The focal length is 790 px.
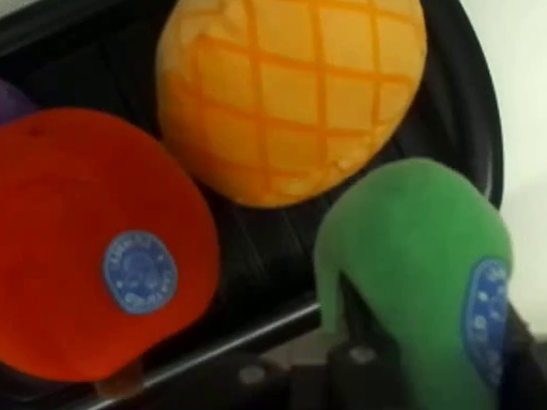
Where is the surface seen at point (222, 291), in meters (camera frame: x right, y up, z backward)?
(-0.020, -0.034, -0.310)

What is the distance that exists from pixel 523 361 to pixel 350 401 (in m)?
0.036

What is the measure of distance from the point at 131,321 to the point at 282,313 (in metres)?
0.097

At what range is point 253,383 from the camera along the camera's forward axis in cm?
11.7

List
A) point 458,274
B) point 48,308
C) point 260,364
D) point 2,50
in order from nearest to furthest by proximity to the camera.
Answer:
1. point 260,364
2. point 458,274
3. point 48,308
4. point 2,50

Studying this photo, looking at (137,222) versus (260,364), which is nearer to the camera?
(260,364)

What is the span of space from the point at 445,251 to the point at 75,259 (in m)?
0.097

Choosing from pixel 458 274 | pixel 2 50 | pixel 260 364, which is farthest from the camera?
pixel 2 50

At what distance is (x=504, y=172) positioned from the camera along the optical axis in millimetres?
322

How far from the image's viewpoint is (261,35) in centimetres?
22.7

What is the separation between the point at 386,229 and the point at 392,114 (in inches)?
3.93

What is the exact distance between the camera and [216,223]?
309 mm

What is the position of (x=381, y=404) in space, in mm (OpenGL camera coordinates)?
(15, -28, -109)

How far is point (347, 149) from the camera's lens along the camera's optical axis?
244 mm

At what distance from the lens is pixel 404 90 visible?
0.796 ft

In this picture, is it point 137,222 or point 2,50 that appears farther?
point 2,50

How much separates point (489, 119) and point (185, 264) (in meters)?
0.133

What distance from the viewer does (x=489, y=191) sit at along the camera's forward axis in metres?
0.289

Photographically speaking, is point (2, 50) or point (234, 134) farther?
point (2, 50)

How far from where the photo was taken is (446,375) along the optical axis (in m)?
0.133

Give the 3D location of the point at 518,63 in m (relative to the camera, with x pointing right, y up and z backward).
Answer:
(0.099, 0.057, -0.320)

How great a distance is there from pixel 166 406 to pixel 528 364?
5.9 cm

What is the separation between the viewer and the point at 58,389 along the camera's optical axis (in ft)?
1.006
